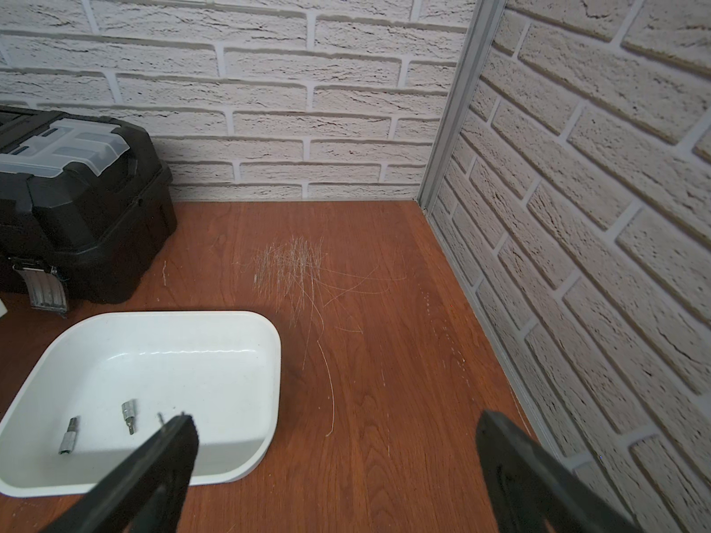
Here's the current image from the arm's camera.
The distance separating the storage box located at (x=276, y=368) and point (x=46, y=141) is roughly 380 millimeters.
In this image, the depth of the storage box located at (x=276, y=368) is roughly 322 millimeters.
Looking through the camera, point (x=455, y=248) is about 636 millimeters away.
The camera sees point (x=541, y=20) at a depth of 407 millimeters.
